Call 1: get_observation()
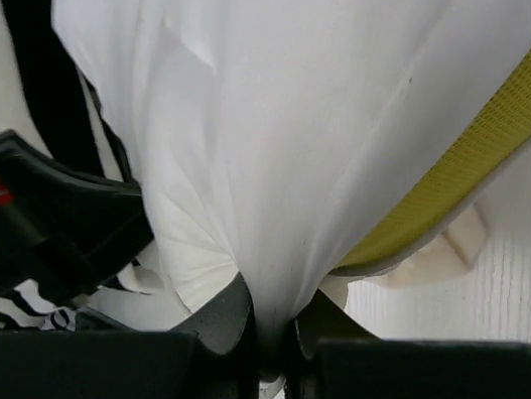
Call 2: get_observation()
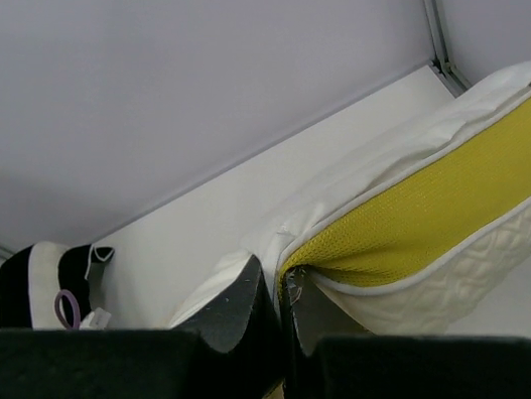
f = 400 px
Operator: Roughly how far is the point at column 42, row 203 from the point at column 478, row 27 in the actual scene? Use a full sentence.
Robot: The direct distance between the point at column 42, row 203 and the point at column 478, row 27 works out to 101.3 centimetres.
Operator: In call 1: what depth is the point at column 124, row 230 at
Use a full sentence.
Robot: The camera sees the point at column 124, row 230 at a depth of 26.6 centimetres.
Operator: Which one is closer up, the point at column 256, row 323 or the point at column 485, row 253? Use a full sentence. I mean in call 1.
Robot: Comparing the point at column 256, row 323 and the point at column 485, row 253, the smaller distance from the camera belongs to the point at column 256, row 323.
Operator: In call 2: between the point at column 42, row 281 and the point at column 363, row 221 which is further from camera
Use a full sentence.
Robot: Of the point at column 42, row 281 and the point at column 363, row 221, the more remote from the camera is the point at column 42, row 281.
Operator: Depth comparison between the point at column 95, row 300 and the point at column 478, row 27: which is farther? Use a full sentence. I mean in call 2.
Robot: For the point at column 95, row 300 versus the point at column 478, row 27, the deeper object is the point at column 95, row 300.
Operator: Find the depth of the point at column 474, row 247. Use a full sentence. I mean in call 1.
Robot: From where the picture was taken, the point at column 474, row 247 is about 23.3 centimetres away.
